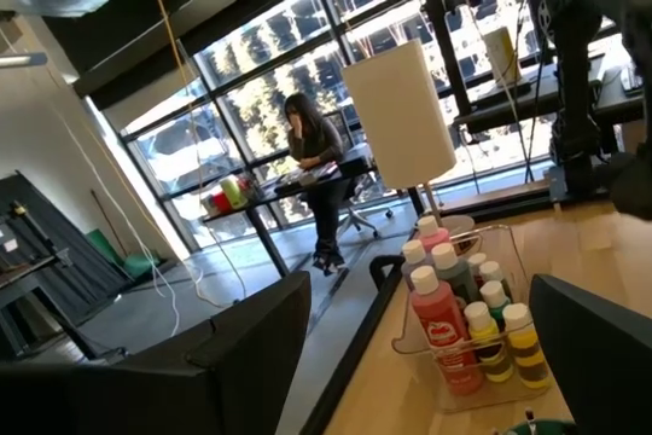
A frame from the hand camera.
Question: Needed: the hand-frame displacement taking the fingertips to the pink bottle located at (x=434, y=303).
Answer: right: 46 mm; down: 179 mm; forward: 281 mm

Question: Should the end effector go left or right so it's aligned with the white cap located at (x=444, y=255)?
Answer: right

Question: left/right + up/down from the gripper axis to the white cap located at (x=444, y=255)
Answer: right: 63 mm; down: 143 mm

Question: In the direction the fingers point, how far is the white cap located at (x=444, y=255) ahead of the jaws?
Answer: 331 mm

